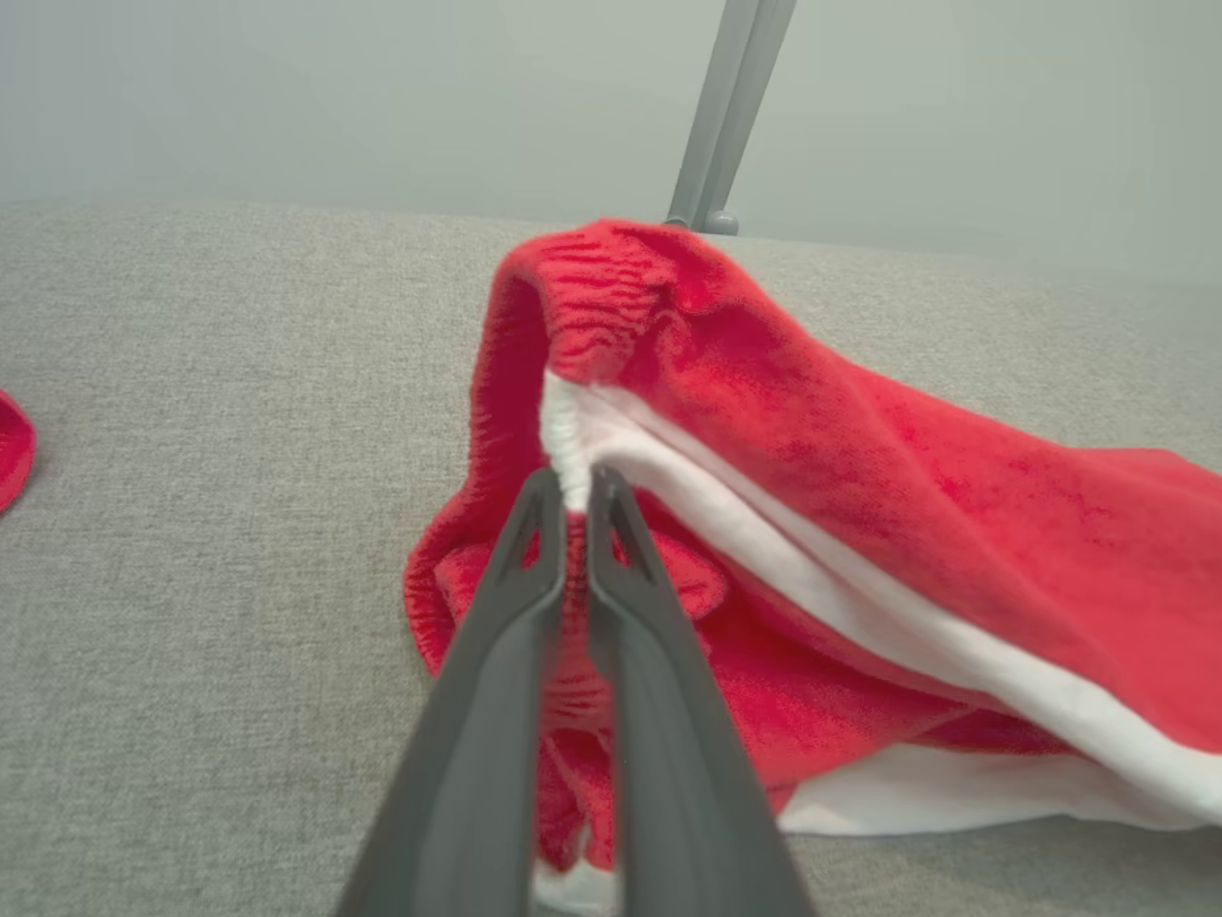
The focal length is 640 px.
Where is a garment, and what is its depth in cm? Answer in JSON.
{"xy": [1031, 629], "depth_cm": 10.9}
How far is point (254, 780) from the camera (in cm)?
13.8
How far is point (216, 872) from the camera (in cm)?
12.6
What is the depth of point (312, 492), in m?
0.191
